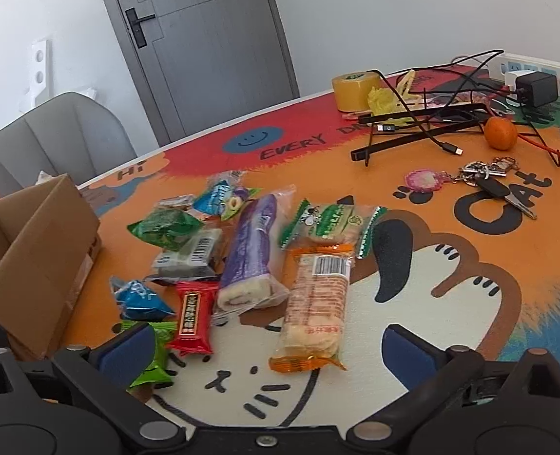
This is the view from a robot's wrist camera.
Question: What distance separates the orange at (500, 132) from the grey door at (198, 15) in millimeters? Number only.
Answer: 1822

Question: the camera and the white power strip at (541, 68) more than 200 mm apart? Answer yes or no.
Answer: Yes

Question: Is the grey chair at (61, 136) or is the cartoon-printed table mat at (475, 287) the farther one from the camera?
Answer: grey chair

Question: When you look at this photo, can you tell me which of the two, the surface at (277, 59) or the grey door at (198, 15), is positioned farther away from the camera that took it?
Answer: surface at (277, 59)

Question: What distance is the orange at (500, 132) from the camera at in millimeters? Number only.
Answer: 354

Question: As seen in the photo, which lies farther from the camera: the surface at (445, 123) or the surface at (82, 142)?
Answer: surface at (82, 142)

